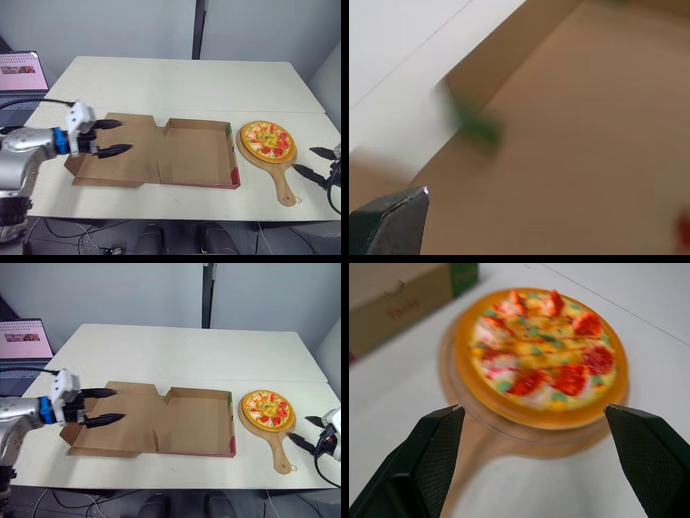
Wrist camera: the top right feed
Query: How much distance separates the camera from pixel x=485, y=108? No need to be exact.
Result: 30cm
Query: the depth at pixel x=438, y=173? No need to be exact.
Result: 26cm
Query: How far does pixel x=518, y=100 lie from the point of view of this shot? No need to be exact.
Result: 31cm
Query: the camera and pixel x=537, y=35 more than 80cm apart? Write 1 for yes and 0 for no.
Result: 0
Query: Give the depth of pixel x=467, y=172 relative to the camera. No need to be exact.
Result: 26cm
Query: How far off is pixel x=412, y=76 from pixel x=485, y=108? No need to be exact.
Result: 9cm
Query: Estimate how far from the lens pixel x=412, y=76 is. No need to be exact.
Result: 35cm
